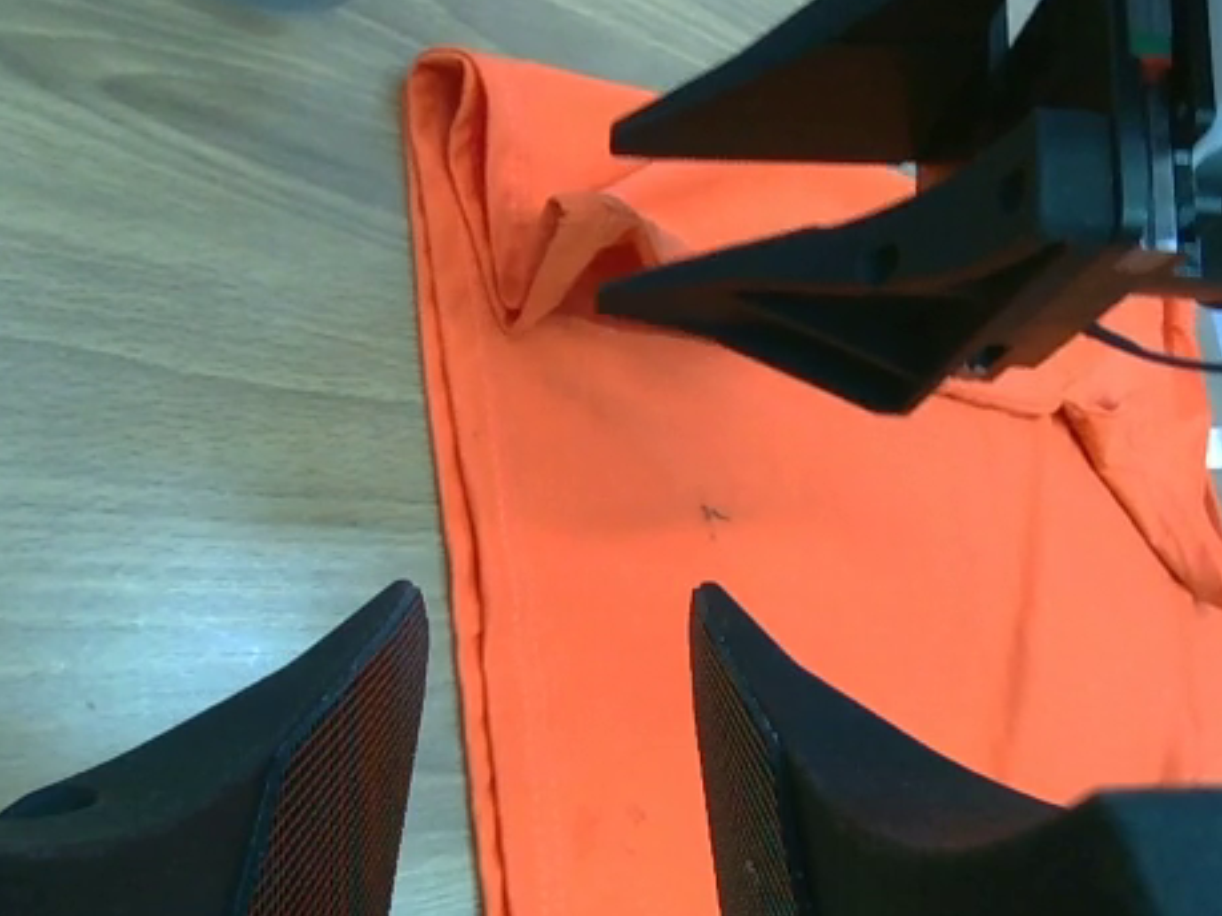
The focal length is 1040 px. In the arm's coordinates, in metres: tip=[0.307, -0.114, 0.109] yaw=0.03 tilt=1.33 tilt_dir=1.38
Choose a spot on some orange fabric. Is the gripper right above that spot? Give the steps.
Orange fabric: at (1005, 568)
Where the gripper would land: (253, 683)
Offset right in the image: about 0.335 m
Offset up in the image: about 0.082 m
Image right, in the arm's axes = (cos(yaw), sin(yaw)) = (cos(0.03), sin(0.03)) = (1.000, 0.030)
Image up, in the arm's axes = (-sin(yaw), cos(yaw)) = (-0.030, 1.000)
Move = offset right * image right + offset up * image up = 0.335 * (1.000, 0.030) + 0.082 * (-0.030, 1.000) = (0.333, 0.092) m
New position = tip + move = (0.307, -0.114) + (0.333, 0.092) = (0.640, -0.022) m
Length of the move = sqrt(0.333^2 + 0.092^2) = 0.345 m
Lined up (within 0.02 m)? 0.345 >= 0.02, so no
